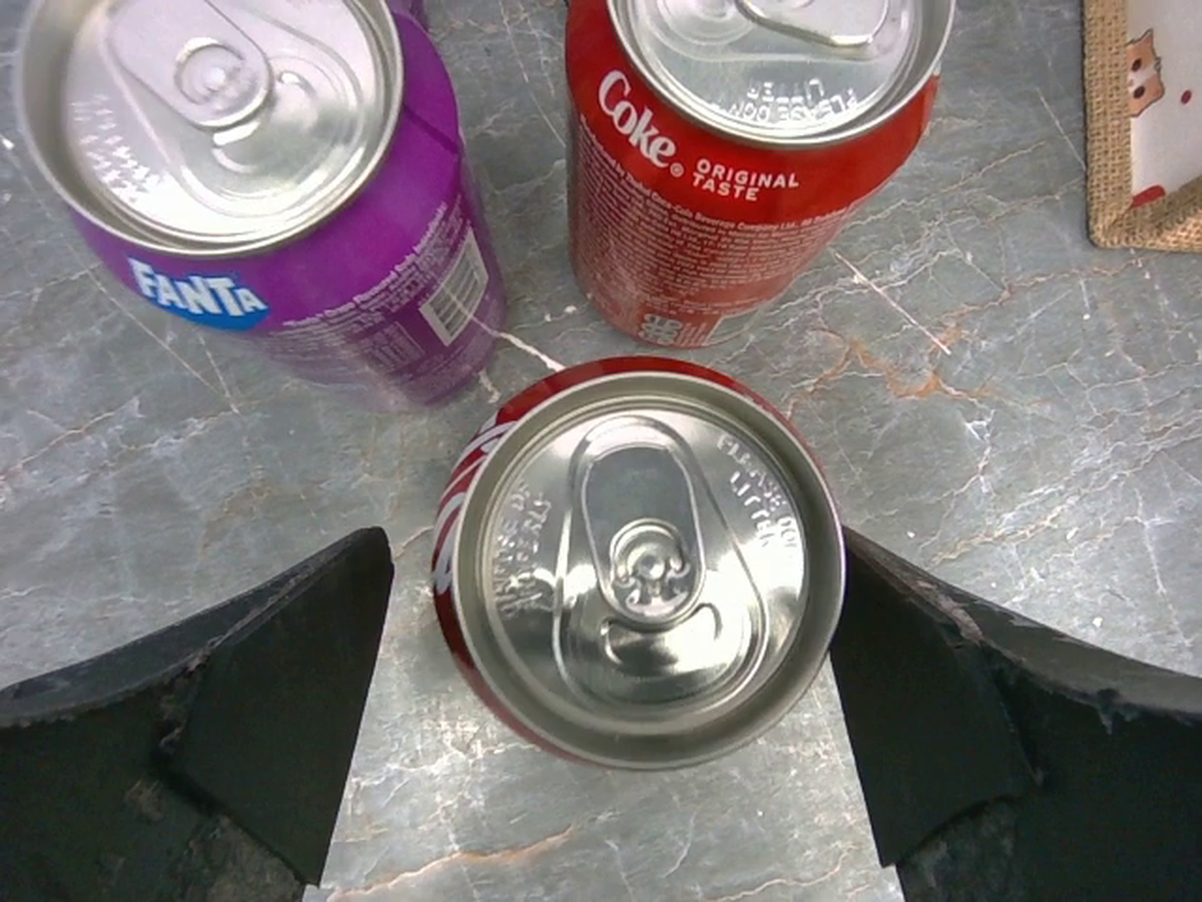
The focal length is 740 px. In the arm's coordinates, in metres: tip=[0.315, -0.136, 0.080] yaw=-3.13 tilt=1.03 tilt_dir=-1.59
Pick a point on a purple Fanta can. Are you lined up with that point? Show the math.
Purple Fanta can: pixel (263, 190)
Spot straight below the gripper: (600, 544)
Error right in the image ≈ -0.050 m
Error up in the image ≈ 0.050 m
Image right, in the arm's axes = (cos(yaw), sin(yaw)) = (cos(-3.13), sin(-3.13)) = (-1.000, -0.012)
Image up, in the arm's axes = (-sin(yaw), cos(yaw)) = (0.012, -1.000)
Move = error right × image right + error up × image up = -0.050 × (-1.000, -0.012) + 0.050 × (0.012, -1.000) = (0.051, -0.049) m
Goal = tip + move = (0.315, -0.136) + (0.051, -0.049) = (0.366, -0.185) m
Length of the move = √(0.051² + (-0.049)²) = 0.071 m
Lined up (within 0.02 m)? 0.071 ≥ 0.02, so no
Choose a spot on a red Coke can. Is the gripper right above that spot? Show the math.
Red Coke can: pixel (752, 170)
Spot straight below the gripper: (600, 544)
Error right in the image ≈ 0.022 m
Error up in the image ≈ 0.057 m
Image right, in the arm's axes = (cos(yaw), sin(yaw)) = (cos(-3.13), sin(-3.13)) = (-1.000, -0.012)
Image up, in the arm's axes = (-sin(yaw), cos(yaw)) = (0.012, -1.000)
Move = error right × image right + error up × image up = 0.022 × (-1.000, -0.012) + 0.057 × (0.012, -1.000) = (-0.021, -0.057) m
Goal = tip + move = (0.315, -0.136) + (-0.021, -0.057) = (0.294, -0.193) m
Length of the move = √((-0.021)² + (-0.057)²) = 0.061 m
Lined up (within 0.02 m)? 0.061 ≥ 0.02, so no
